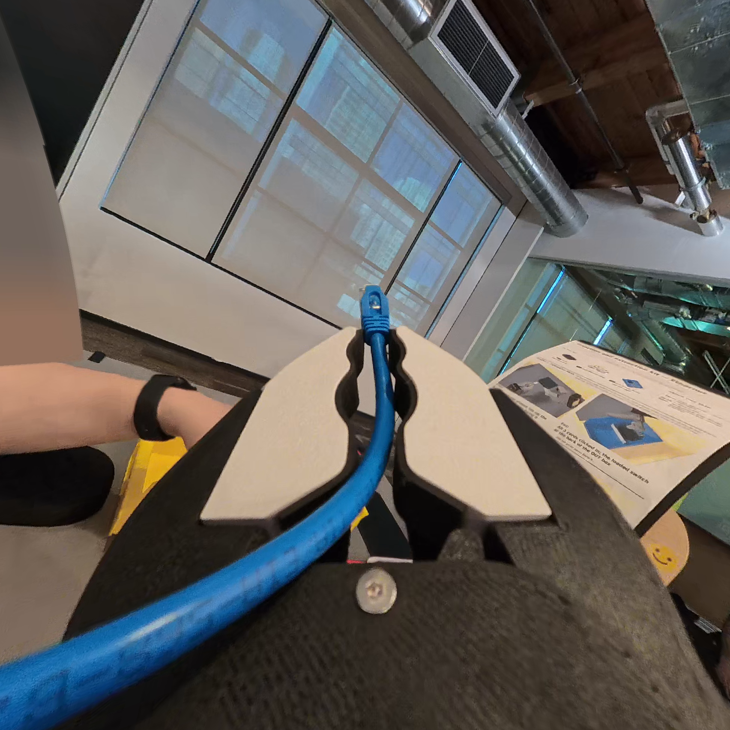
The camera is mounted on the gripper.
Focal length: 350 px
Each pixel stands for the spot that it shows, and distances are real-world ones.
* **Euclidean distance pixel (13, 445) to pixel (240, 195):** 278 cm.
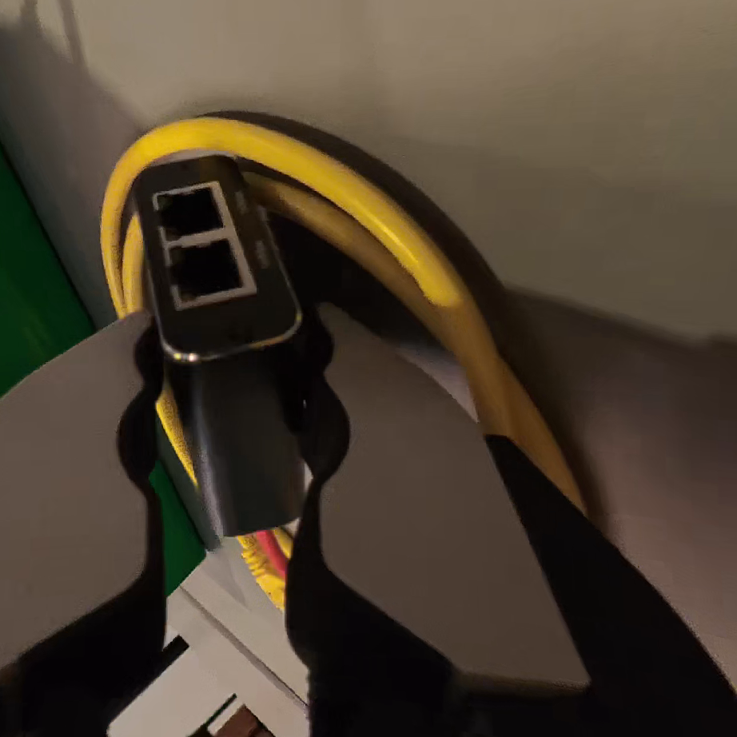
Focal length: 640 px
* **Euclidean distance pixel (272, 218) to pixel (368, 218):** 4 cm.
